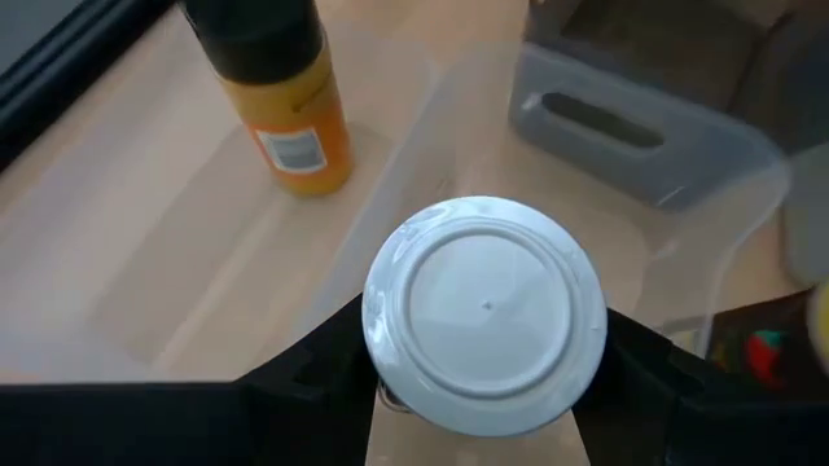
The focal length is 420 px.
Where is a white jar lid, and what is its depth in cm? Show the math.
Position in the image: (485, 311)
Edge pixels: (363, 316), (605, 316)
Size in the image = 605 - 363 = 242 px
Physical size ~ 4.4 cm
Depth = focal length * physical size / size in the image = 420 * 4.4 / 242 = 7.6 cm
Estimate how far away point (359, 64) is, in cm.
27.4
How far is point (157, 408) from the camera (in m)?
0.035
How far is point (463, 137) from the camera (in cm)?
25.5
